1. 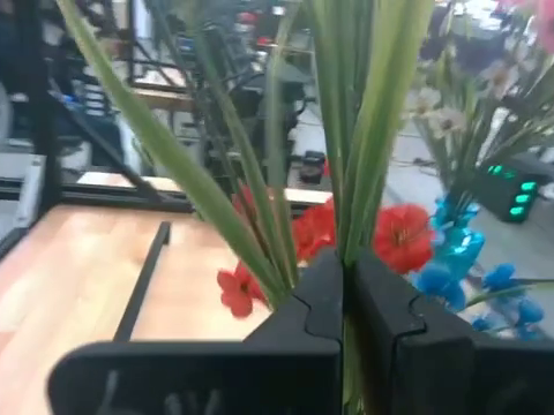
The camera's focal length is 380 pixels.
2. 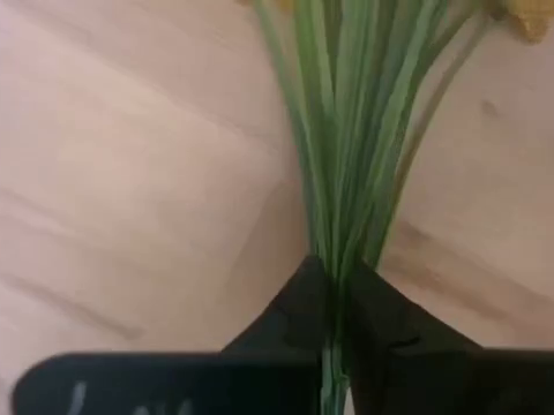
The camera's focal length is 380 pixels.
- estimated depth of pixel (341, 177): 10.8 centimeters.
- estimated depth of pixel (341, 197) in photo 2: 10.8 centimeters.
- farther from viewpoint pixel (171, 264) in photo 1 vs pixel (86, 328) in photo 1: Pixel (171, 264) in photo 1.
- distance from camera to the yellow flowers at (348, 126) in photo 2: 10.9 centimeters.
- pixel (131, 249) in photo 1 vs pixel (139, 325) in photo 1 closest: Pixel (139, 325) in photo 1.
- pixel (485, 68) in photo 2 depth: 11.3 centimeters.
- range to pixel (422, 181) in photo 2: 11.3 centimeters.
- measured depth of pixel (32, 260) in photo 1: 64.2 centimeters.
